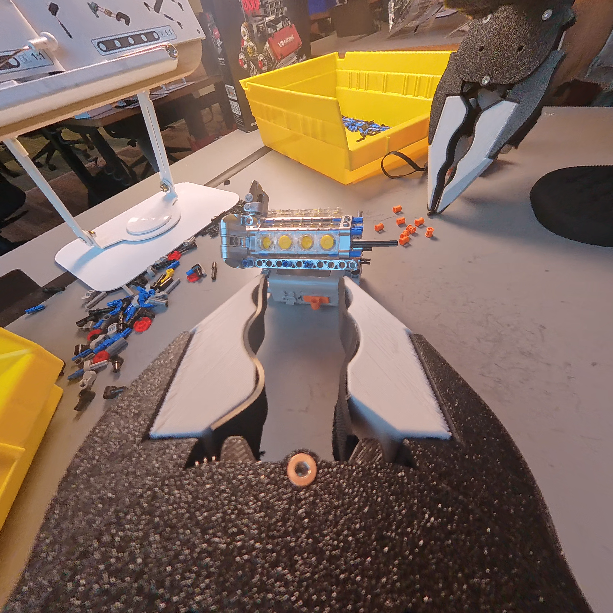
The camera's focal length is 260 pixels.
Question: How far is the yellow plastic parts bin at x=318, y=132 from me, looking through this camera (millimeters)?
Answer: 343 millimeters

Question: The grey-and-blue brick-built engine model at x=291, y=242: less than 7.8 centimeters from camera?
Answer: Nope

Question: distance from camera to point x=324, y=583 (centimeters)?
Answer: 3.9 centimeters

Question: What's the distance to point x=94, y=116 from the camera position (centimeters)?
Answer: 128.9 centimeters

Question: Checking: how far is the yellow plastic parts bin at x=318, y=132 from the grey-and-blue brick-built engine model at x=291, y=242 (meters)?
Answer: 0.240 meters

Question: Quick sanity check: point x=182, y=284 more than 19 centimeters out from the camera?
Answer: Yep

